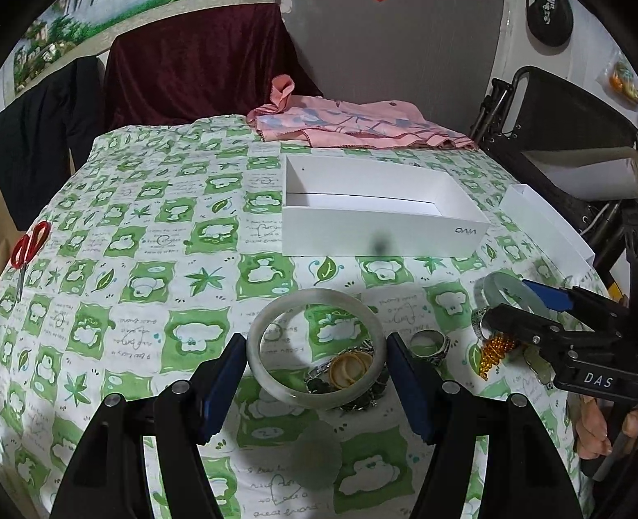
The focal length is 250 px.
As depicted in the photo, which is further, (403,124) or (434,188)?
(403,124)

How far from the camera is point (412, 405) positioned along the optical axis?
2.96 inches

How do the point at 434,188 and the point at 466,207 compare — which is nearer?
the point at 466,207

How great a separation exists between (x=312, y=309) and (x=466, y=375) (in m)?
0.118

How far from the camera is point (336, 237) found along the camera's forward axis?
189mm

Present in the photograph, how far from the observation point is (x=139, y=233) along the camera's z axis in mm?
199

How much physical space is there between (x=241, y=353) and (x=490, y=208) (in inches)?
14.89

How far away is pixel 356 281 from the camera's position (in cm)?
18.8

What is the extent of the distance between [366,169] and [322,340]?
175 millimetres

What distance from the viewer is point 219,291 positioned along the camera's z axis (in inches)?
6.57

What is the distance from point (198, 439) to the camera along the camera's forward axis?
0.055m

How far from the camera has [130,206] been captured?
0.231m

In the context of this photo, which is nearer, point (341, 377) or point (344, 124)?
point (341, 377)

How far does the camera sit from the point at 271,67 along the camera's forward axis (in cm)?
41.6

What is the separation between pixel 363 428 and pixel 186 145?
45.4cm

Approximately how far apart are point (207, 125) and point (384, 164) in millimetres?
377

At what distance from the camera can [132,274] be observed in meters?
0.165

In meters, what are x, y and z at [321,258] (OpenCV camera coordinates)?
(0.002, -0.001, 0.201)

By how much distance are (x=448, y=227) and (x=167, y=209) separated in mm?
271

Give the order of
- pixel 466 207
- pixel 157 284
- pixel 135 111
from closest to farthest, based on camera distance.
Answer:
pixel 157 284, pixel 466 207, pixel 135 111

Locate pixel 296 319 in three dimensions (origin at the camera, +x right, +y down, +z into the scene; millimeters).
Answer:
(-15, 39, 159)

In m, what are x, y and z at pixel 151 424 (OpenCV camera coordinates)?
(-0.054, 0.052, 0.055)

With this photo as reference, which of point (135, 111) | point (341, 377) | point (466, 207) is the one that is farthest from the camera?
point (135, 111)
